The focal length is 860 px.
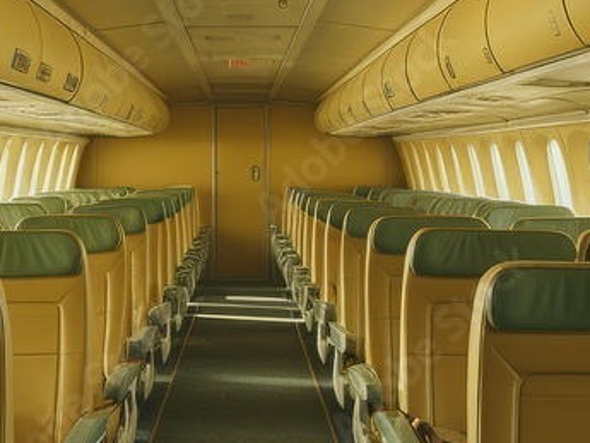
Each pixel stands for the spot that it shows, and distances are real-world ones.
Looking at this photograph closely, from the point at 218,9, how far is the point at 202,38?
1.81 metres

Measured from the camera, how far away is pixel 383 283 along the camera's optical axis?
5080mm

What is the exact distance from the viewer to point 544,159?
10.9 meters

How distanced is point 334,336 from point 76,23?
451 cm

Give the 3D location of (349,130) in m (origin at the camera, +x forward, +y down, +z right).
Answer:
(14.90, -1.49, 0.89)

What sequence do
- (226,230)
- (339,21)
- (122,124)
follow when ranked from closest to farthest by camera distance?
(339,21) → (122,124) → (226,230)

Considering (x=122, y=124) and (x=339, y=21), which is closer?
(x=339, y=21)

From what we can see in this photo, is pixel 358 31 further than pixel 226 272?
No

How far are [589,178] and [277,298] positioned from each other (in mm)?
7289

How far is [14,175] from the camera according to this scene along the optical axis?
1398 centimetres

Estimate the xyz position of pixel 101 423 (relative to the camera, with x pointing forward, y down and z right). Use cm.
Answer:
(347, 84, -80)

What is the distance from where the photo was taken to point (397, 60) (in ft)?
29.4

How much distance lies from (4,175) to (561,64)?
34.2ft

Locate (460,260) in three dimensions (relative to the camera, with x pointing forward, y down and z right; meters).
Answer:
(4.06, 0.19, 0.76)

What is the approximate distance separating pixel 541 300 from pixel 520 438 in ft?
1.37

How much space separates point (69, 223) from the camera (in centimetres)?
525

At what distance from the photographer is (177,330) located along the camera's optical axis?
35.9 ft

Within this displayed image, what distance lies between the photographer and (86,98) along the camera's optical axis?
845 cm

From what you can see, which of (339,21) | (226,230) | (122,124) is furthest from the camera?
(226,230)

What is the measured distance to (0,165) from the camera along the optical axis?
1272cm

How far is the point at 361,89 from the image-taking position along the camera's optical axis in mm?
11572

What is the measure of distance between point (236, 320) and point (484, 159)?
454cm

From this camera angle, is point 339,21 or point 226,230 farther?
point 226,230
